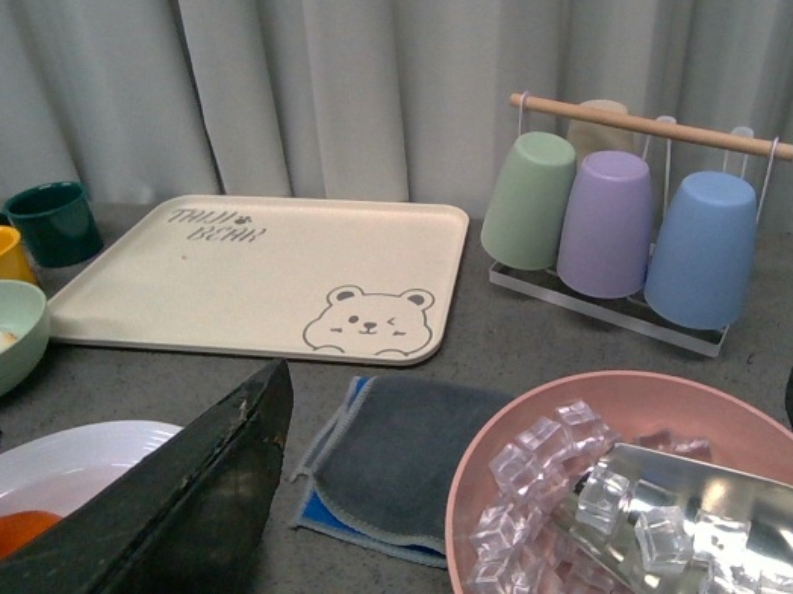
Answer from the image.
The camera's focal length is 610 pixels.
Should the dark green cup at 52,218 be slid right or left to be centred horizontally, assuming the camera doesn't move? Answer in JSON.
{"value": "right"}
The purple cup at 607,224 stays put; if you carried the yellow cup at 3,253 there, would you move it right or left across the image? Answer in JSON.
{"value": "right"}
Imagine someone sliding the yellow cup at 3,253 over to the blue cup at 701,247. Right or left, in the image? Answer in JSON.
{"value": "right"}
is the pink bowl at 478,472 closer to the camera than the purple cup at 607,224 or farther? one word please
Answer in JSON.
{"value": "closer"}
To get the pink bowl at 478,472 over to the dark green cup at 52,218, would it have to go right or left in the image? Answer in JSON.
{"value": "left"}
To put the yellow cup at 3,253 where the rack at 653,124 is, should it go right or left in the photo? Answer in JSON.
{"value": "right"}
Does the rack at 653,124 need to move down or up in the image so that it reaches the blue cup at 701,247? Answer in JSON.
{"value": "down"}
